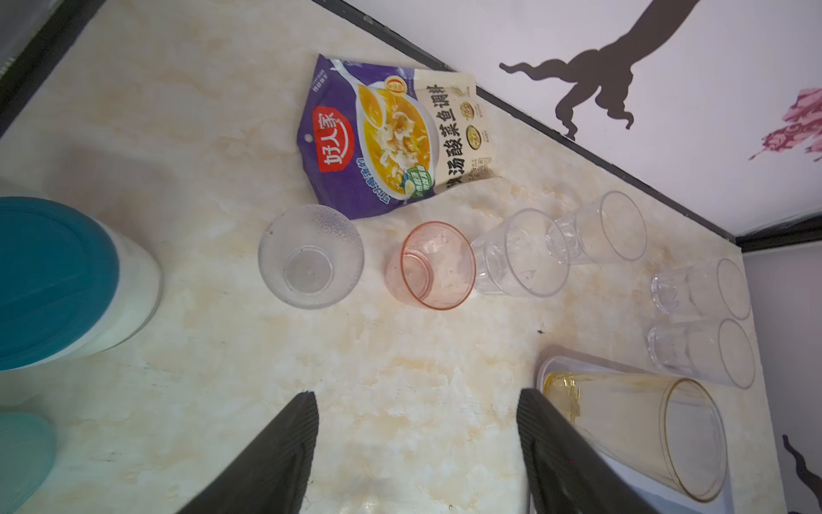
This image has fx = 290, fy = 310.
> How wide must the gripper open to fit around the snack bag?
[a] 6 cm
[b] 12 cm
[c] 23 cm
c
